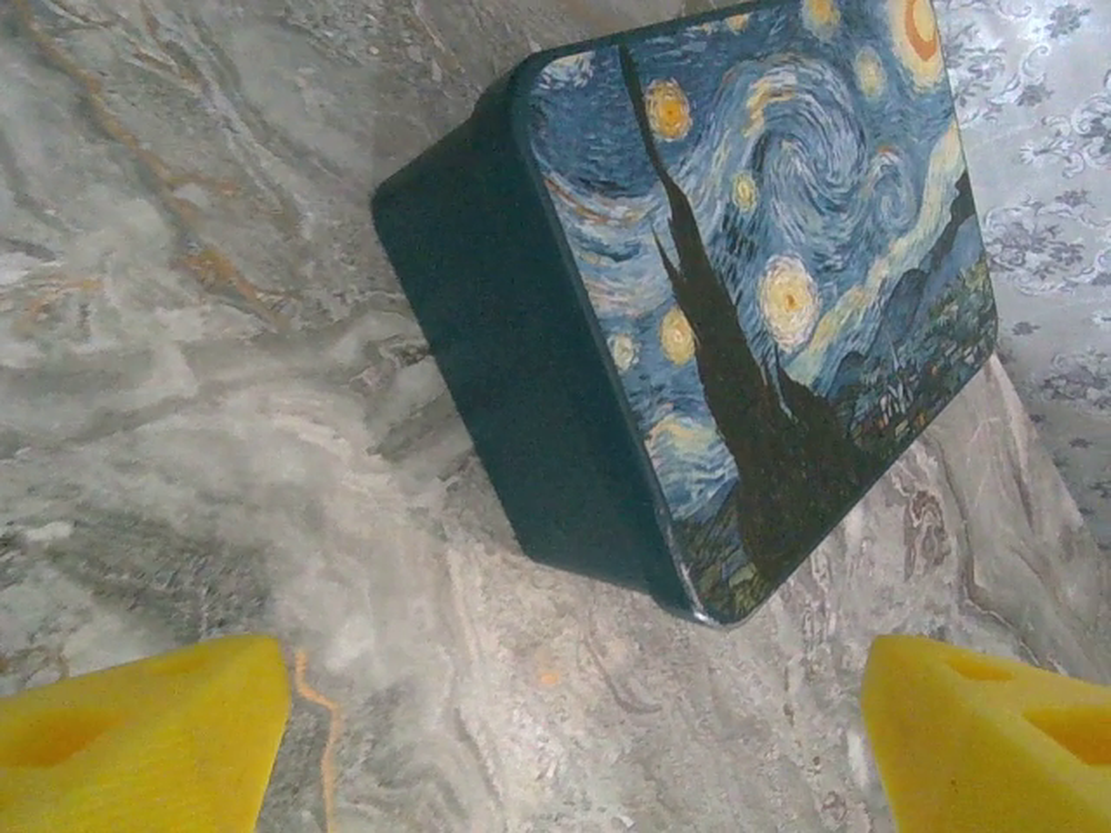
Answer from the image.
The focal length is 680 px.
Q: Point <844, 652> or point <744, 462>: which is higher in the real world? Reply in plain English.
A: Point <744, 462> is higher.
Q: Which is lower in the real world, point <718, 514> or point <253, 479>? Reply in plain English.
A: Point <253, 479> is lower.
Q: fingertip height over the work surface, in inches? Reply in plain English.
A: The drop is 4 inches.
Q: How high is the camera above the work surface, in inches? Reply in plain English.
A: The camera is at 7 inches.
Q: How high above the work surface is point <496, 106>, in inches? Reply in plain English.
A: It's 3 inches up.
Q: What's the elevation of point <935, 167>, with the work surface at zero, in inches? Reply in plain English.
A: Its height is 3 inches.
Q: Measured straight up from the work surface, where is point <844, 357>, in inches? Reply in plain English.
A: It's 3 inches up.
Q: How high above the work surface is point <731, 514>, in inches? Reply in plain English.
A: It's 3 inches up.
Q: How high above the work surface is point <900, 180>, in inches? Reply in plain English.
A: It's 3 inches up.
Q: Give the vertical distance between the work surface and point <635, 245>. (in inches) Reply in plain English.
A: Its height is 3 inches.
